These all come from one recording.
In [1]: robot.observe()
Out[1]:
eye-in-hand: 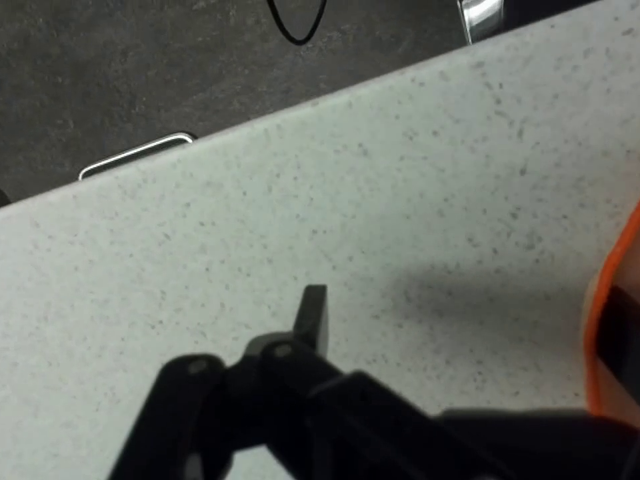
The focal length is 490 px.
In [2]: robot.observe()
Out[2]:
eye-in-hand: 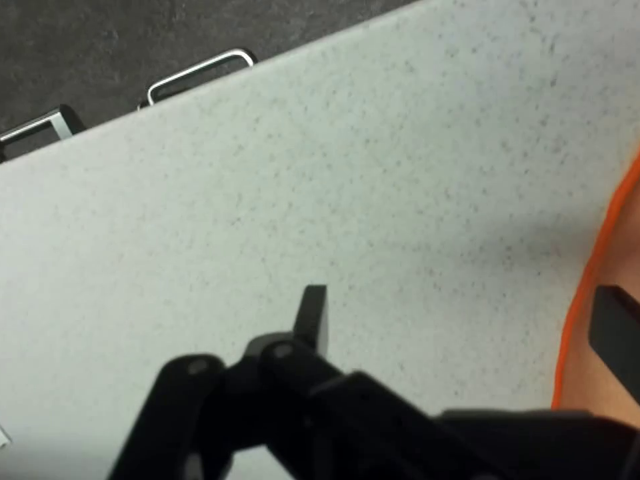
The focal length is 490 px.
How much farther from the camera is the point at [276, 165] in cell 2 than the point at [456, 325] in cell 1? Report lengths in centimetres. 6.5
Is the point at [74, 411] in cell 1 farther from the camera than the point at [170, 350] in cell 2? Nope
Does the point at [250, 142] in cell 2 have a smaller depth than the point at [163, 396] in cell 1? Nope
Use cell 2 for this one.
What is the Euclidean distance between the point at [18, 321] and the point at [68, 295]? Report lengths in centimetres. 9.1
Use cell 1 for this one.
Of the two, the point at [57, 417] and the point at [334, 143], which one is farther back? point at [57, 417]
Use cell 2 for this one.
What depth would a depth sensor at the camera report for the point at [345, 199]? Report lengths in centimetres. 24.1
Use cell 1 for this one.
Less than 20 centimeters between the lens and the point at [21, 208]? Nope
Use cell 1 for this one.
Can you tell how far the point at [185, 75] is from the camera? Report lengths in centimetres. 115.8
